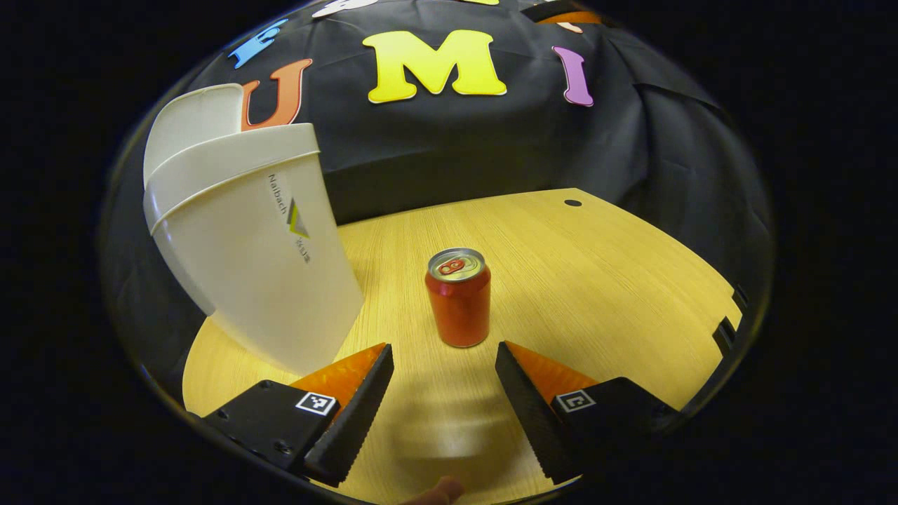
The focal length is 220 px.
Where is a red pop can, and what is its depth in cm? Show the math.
Position in the image: (457, 279)
Opposite edges: (429, 297), (489, 297)
Apparent size = 489 - 429 = 60 px
Actual size ≈ 5.4 cm
Depth = focal length · actual size / apparent size = 220 · 5.4 / 60 = 19.8 cm
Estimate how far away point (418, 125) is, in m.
0.440
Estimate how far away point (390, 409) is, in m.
0.171
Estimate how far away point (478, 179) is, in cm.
57.2
